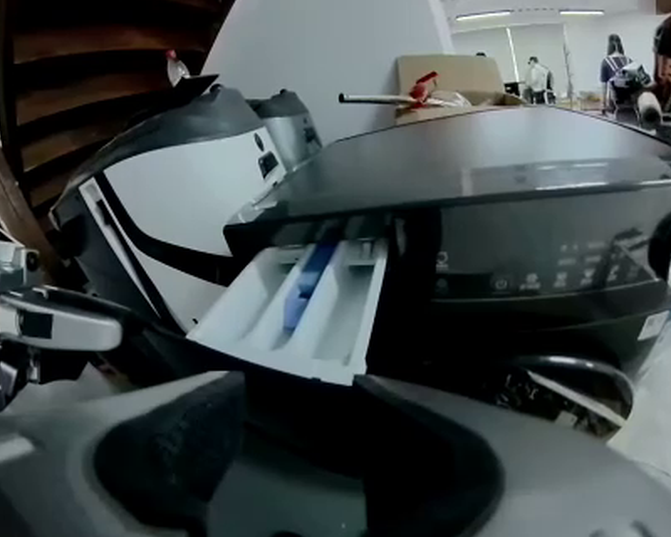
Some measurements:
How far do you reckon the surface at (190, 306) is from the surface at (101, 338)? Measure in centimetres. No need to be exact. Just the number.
50

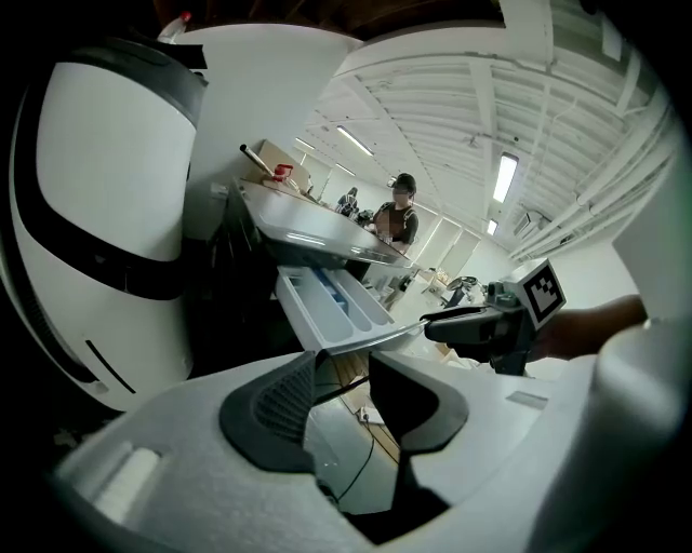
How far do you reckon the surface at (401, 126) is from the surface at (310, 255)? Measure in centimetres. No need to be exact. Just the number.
352

